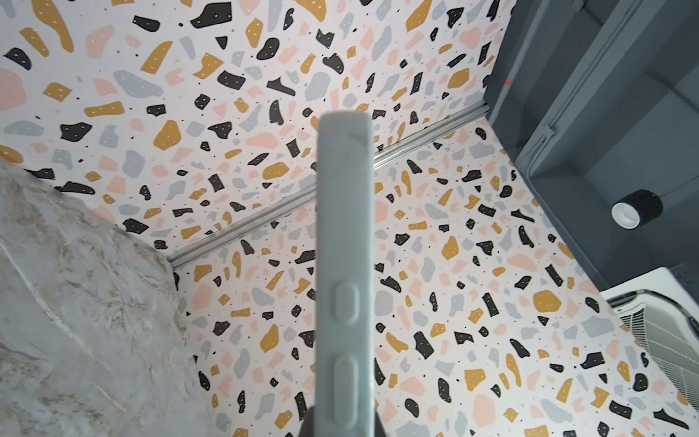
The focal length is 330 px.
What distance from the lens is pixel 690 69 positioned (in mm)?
2180

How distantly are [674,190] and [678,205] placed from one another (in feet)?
0.32

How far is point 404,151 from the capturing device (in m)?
0.93

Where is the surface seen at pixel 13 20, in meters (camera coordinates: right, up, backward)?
(-0.370, 0.204, -0.361)

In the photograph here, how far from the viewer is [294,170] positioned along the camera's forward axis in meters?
0.80

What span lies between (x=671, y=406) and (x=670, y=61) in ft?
8.08

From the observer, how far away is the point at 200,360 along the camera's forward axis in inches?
29.60

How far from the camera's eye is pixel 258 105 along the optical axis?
1.992 feet

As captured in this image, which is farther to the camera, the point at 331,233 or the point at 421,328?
the point at 421,328

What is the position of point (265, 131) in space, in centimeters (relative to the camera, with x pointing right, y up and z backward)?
(-16.8, 16.1, -66.1)

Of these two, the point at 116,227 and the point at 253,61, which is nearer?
the point at 253,61

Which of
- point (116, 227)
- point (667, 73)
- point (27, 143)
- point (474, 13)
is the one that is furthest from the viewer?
point (667, 73)

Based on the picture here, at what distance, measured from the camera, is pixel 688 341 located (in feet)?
6.19

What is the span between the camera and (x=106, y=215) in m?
0.63

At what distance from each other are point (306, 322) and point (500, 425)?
1.545ft

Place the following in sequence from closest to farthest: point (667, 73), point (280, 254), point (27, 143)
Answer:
1. point (27, 143)
2. point (280, 254)
3. point (667, 73)

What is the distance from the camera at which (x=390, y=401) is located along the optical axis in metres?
0.72

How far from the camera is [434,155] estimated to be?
0.94m

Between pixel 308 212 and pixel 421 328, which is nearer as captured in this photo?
pixel 421 328

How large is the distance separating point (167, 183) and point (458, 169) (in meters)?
0.72

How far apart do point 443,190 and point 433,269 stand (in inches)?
8.15

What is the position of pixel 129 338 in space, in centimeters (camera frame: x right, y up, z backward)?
(-35.8, -18.3, -51.5)

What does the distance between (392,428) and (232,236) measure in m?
0.57
